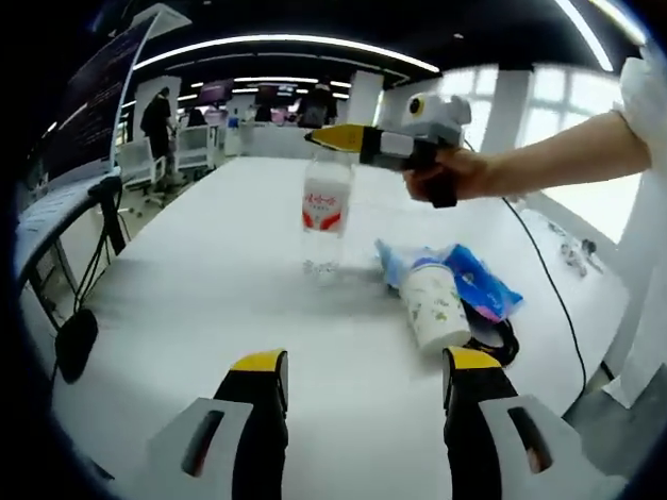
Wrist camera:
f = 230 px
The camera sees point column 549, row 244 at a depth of 633 mm.
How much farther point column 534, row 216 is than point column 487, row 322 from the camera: 833 mm.
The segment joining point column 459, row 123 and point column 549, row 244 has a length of 884 mm.
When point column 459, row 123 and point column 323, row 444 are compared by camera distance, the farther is point column 459, row 123.
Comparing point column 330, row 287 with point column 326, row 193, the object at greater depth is point column 330, row 287.
